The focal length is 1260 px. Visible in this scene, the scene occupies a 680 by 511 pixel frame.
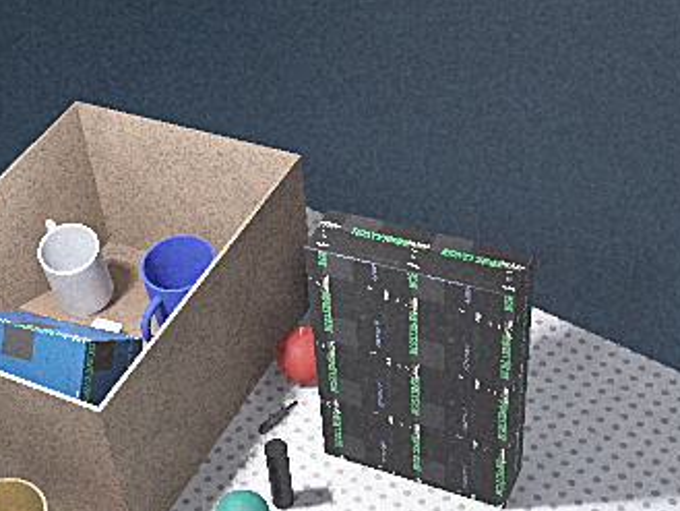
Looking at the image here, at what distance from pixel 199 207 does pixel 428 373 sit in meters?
0.428

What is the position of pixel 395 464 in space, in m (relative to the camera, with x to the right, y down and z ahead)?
(0.057, 0.215, 1.312)

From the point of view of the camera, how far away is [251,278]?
1342 millimetres

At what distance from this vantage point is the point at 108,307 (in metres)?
1.433

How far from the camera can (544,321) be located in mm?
1480

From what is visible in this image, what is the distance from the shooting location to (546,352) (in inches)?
56.86

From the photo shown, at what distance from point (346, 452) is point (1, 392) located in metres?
0.371

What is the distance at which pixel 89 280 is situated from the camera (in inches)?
53.66

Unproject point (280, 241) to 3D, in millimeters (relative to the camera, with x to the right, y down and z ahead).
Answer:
(-66, -16, 1387)

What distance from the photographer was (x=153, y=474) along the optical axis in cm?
124.9

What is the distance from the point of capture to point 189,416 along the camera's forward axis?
1289mm

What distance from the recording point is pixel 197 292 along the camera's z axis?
1235mm
